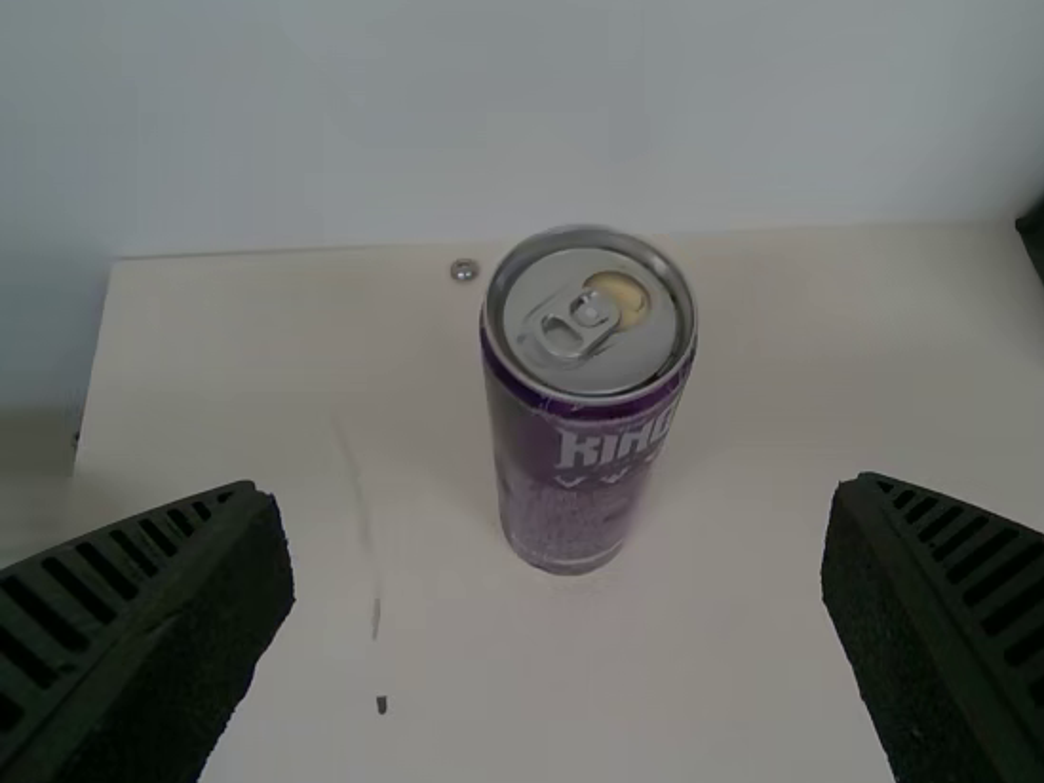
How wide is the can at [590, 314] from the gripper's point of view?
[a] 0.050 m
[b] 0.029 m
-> a
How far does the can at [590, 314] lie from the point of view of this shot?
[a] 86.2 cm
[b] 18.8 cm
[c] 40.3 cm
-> b
